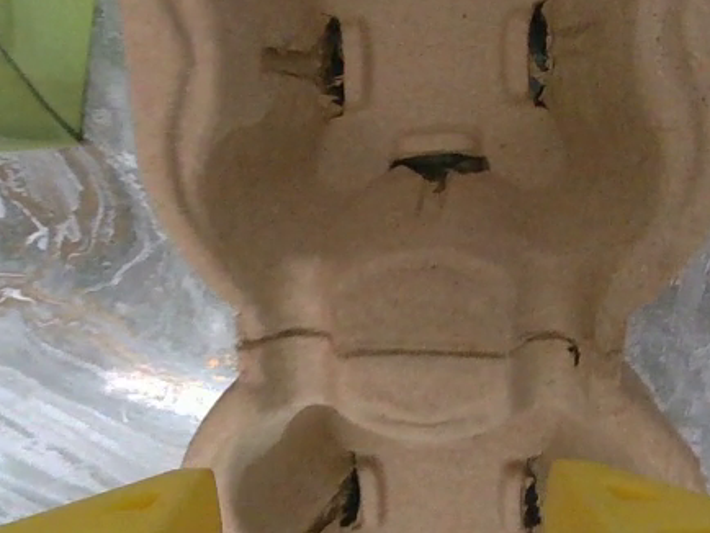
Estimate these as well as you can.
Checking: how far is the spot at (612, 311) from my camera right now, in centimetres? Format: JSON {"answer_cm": 10.8}
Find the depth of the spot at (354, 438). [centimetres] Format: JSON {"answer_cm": 16.6}
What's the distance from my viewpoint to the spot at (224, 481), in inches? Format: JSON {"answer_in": 5.1}
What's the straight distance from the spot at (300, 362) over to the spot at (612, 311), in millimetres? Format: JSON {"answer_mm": 58}
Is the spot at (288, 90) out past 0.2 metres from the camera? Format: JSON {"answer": false}
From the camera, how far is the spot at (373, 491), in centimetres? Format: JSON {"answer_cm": 16.7}
